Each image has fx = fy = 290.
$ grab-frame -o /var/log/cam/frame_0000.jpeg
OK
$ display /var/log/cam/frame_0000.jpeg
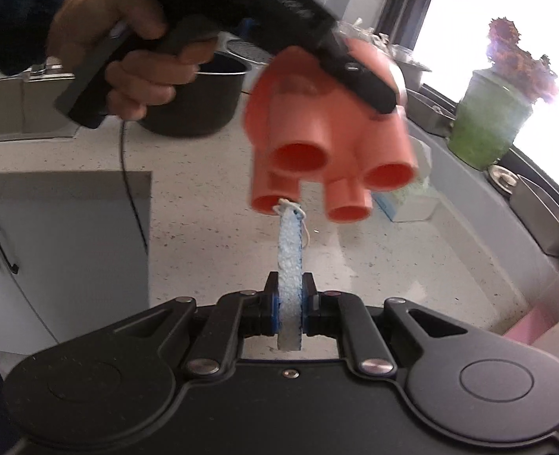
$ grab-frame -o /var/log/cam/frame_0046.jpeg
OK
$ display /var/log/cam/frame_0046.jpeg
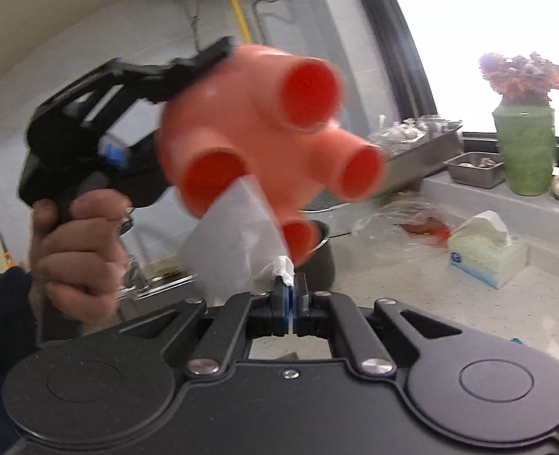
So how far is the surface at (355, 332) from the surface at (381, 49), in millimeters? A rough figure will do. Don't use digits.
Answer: Nine hundred thirty-seven millimetres.
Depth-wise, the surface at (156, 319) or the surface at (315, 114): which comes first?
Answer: The surface at (156, 319).
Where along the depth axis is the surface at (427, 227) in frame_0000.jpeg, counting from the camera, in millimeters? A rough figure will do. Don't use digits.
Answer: Four hundred twenty millimetres.
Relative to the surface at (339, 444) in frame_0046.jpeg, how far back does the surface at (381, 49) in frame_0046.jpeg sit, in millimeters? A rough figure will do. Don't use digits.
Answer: Seven hundred twelve millimetres.
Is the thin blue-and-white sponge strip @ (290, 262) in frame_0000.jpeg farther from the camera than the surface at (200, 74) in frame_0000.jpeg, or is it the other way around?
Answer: The surface at (200, 74) in frame_0000.jpeg.
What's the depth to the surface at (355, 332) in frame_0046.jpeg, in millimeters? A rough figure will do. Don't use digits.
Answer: Seventy millimetres.
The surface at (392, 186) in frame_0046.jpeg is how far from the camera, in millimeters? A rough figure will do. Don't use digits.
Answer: Six hundred forty-five millimetres.
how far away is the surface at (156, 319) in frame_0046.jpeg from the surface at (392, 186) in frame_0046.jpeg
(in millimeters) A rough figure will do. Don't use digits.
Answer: Six hundred fifty-five millimetres.
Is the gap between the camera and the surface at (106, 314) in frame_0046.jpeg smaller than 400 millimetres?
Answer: Yes.
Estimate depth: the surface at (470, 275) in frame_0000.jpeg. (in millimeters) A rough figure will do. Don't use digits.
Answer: Three hundred fifty-six millimetres.
